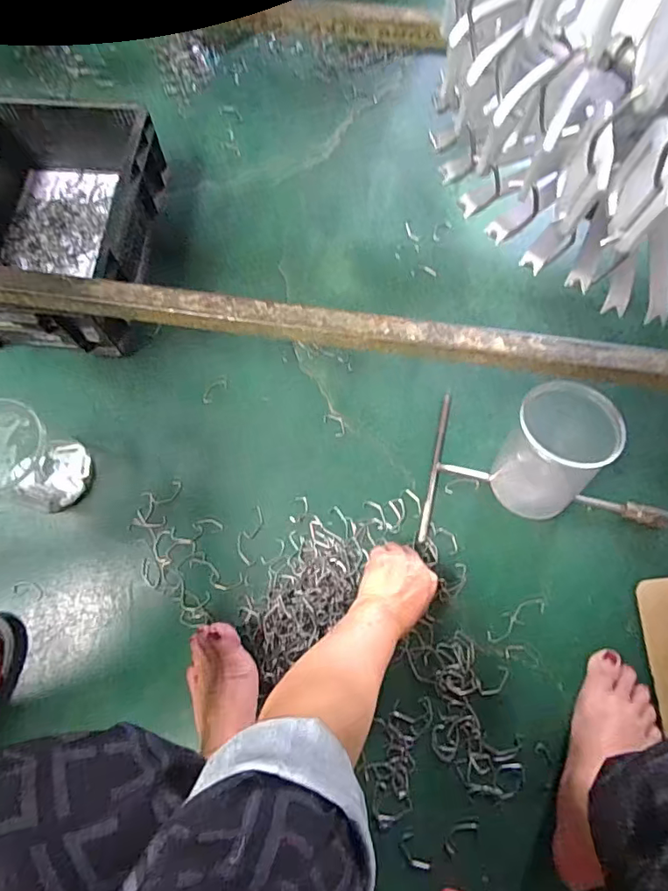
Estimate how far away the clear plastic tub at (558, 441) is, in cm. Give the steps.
Opposite edges: (603, 394), (497, 500)
Actual size ≈ 16.6 cm
Size in pixels = sqrt((603 - 497)^2 + (500 - 394)^2) = 150 px
Focal length ≈ 520 px
Distance from the camera = focal length * actual size / size in pixels = 520 * 16.6 / 150 = 57.5 cm
